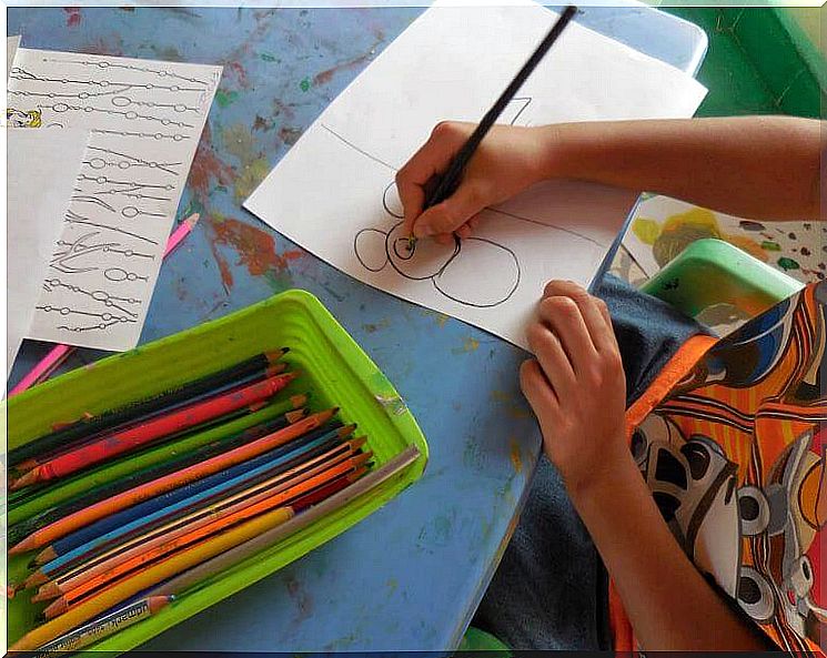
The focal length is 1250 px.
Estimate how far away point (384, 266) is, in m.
0.752
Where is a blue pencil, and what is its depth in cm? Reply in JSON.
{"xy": [189, 500], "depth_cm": 62.9}
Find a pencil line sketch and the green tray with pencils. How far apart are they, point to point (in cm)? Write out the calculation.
Pencil line sketch: at (111, 182), depth ≈ 76.4 cm
Green tray with pencils: at (199, 360), depth ≈ 66.4 cm
Gap in the image plane ≈ 12.7 cm
Depth gap = 76.4 - 66.4 = 10.0 cm
Straight-line distance = √(gap in the image plane² + depth gap²) = √(12.7² + 10.0²) = 16.2 cm
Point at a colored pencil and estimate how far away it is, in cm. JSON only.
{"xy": [149, 580], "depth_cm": 60.5}
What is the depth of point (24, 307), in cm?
71.5
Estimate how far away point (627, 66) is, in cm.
85.5
